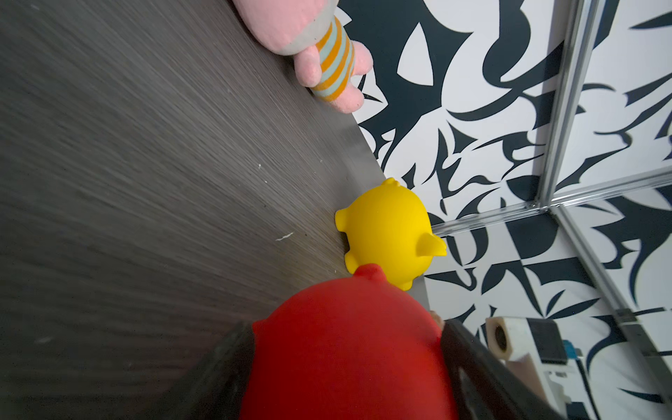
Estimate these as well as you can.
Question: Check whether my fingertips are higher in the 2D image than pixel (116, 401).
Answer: Yep.

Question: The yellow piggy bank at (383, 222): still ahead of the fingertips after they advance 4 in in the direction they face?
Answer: Yep.

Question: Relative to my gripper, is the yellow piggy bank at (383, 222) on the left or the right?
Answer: Right.

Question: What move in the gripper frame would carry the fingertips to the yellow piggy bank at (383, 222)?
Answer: Right: 1.7 in, down: 1.7 in and forward: 6.0 in.

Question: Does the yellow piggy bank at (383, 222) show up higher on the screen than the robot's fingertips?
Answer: Yep.

